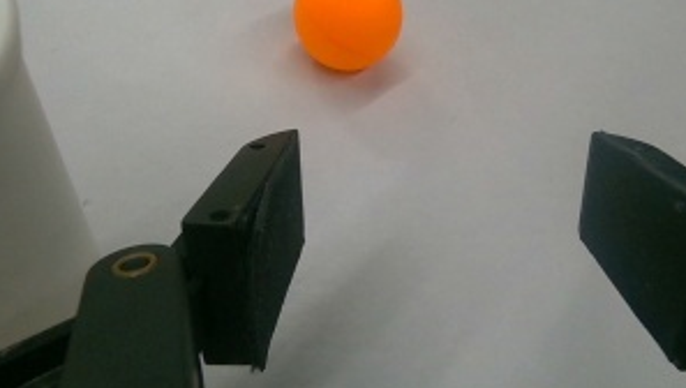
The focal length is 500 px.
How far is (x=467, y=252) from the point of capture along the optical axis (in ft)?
0.517

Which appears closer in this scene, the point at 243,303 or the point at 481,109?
the point at 243,303

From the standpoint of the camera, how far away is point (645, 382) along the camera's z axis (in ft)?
0.461

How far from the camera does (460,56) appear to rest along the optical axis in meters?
0.208

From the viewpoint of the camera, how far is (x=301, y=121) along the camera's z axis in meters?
0.178

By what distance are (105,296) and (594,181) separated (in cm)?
8.5

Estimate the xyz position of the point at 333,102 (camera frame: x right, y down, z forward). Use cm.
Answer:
(-0.3, -3.4, 18.5)

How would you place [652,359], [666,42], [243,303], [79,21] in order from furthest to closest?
1. [666,42]
2. [79,21]
3. [652,359]
4. [243,303]

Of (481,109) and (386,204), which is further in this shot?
(481,109)

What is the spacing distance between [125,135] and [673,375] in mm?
183

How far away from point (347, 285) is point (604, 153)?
8.1 centimetres

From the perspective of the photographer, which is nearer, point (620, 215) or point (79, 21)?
point (620, 215)

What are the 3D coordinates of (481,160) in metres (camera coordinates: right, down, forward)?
(0.051, -0.012, 0.179)

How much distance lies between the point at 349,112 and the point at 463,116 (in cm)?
4.4

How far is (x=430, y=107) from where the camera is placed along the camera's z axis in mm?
191

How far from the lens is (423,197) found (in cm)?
16.7

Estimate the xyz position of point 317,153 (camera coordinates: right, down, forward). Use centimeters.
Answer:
(-0.8, -1.4, 17.2)

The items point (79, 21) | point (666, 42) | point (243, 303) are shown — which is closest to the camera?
point (243, 303)

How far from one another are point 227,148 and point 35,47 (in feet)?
0.260

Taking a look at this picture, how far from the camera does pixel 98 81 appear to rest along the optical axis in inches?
6.93

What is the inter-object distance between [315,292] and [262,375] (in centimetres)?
2.6

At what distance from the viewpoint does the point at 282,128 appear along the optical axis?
0.175 m

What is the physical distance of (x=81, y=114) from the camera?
0.551 feet
